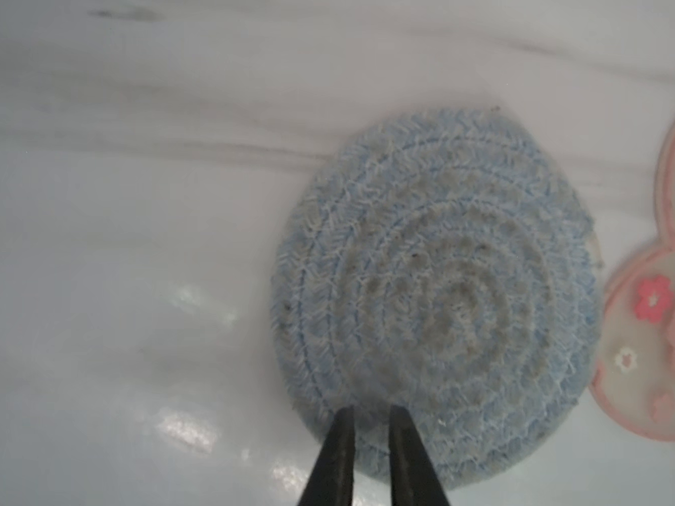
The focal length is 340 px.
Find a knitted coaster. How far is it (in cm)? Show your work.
Location: (437, 308)
Edges: (273, 294), (601, 301)
Size in pixels = √((601 − 273)² + (301 − 294)²) = 328 px
Physical size ≈ 10.5 cm
Depth = focal length × physical size / size in pixels = 340 × 10.5 / 328 = 10.9 cm
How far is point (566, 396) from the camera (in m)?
0.11
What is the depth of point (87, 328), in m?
0.09
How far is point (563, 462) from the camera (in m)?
0.12
